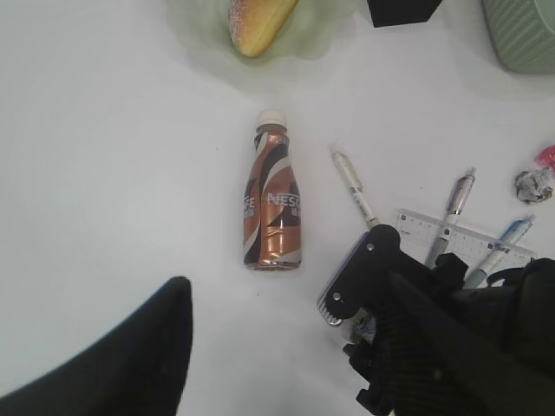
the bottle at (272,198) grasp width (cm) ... 5.1
